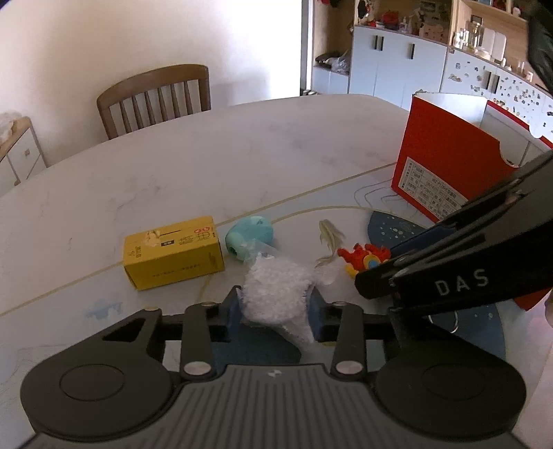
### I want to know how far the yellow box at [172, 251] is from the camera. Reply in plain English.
Roughly 16.2 cm from the viewpoint.

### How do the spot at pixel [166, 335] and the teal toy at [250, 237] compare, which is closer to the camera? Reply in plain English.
The nearer one is the spot at pixel [166, 335].

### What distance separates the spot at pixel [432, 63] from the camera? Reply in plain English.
That's 140.9 cm.

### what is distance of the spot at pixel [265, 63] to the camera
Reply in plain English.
The spot at pixel [265, 63] sits about 104.8 cm away.

